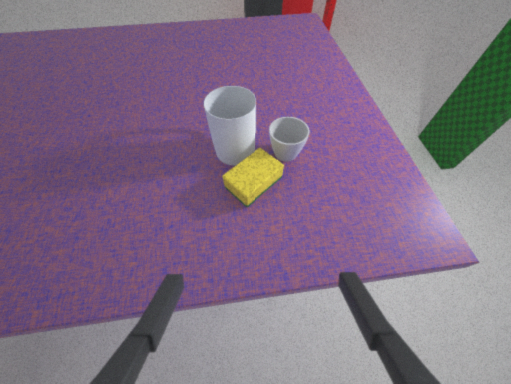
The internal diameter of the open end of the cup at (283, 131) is 62 mm.
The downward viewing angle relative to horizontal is 57°.
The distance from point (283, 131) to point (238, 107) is 93 mm.
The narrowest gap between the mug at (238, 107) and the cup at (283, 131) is 23 mm.
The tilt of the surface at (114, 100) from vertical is 90°.
